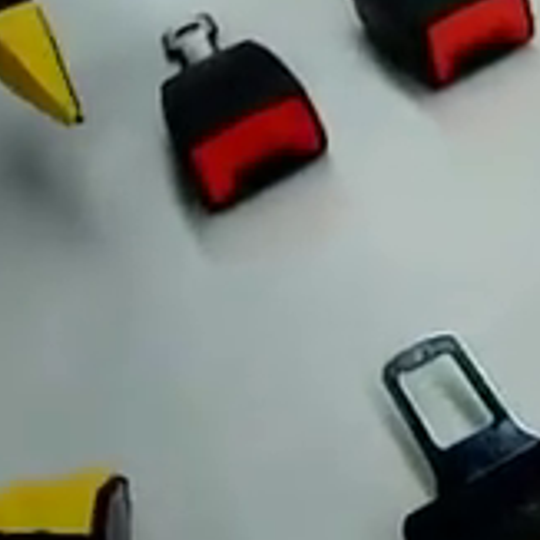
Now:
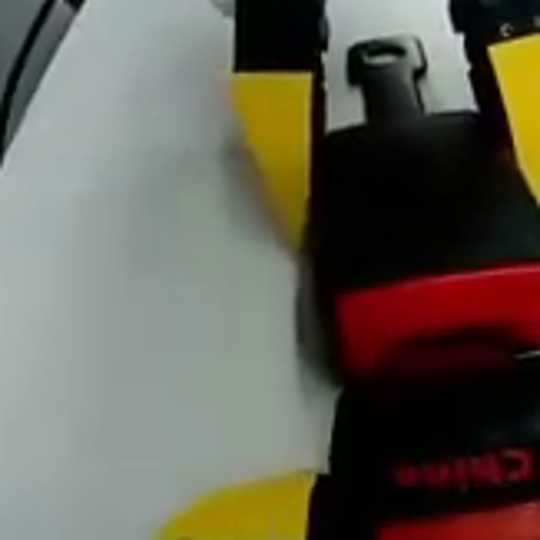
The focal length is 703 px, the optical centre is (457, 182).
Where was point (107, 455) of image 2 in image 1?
[79, 315]
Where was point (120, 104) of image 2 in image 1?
[0, 142]
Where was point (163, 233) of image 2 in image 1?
[66, 193]
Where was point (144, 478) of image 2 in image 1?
[107, 313]
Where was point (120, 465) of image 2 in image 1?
[90, 315]
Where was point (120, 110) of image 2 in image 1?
[2, 145]
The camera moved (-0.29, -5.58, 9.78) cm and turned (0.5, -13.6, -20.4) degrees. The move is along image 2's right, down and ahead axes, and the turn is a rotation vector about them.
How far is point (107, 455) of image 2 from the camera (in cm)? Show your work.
Same point in image 1: (79, 315)
Lens distortion: too large to triangulate
Estimated depth ≈ 14.3 cm
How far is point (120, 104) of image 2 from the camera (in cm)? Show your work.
Same point in image 1: (0, 142)
Lens distortion: too large to triangulate
Estimated depth ≈ 26.6 cm
